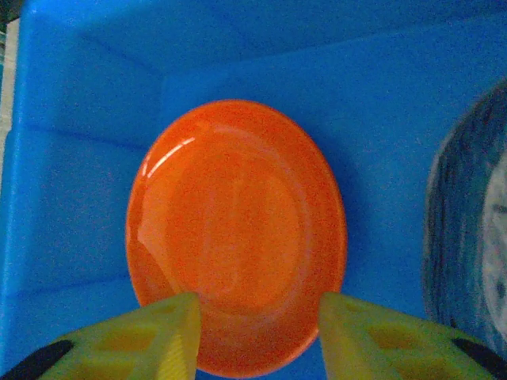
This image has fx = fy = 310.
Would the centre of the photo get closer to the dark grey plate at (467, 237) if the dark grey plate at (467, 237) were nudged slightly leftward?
Yes.
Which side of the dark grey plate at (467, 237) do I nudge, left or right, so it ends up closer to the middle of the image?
Right.
